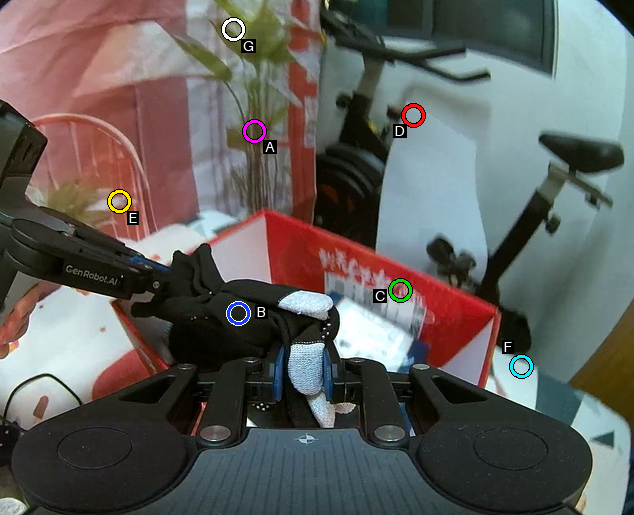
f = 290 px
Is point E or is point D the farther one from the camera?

The farther one is point D.

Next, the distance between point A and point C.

Just about 53.8 cm.

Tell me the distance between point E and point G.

Close to 42.7 cm.

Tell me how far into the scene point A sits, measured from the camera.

It's about 63.7 cm away.

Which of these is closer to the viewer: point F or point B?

Point B is closer.

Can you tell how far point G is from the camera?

Estimated at 44.5 cm.

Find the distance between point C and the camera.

About 30.3 cm from the camera.

